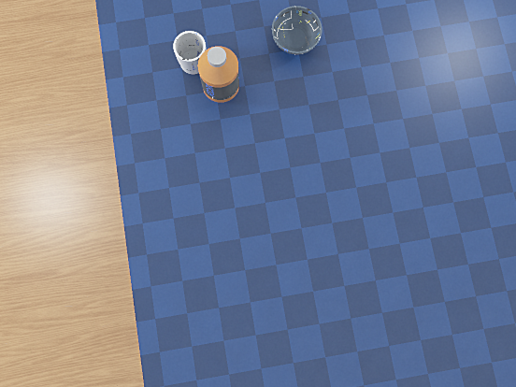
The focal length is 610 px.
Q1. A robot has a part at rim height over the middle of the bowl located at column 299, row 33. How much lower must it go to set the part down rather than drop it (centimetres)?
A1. 4.0 cm

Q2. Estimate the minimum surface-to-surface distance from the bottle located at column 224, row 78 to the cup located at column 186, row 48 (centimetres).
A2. 0.6 cm

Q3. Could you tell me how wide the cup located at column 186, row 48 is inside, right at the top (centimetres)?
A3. 4.8 cm

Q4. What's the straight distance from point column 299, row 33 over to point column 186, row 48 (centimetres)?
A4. 21.0 cm

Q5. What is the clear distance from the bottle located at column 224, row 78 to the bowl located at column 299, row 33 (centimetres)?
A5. 8.4 cm

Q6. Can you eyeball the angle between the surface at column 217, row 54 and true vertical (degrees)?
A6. 90 deg

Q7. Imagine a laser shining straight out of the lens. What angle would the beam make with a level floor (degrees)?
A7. 82 deg

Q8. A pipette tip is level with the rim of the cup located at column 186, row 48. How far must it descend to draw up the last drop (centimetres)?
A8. 7.3 cm

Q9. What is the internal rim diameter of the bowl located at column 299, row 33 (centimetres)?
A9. 8.5 cm

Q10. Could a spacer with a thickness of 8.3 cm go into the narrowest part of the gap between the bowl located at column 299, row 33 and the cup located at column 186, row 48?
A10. Yes

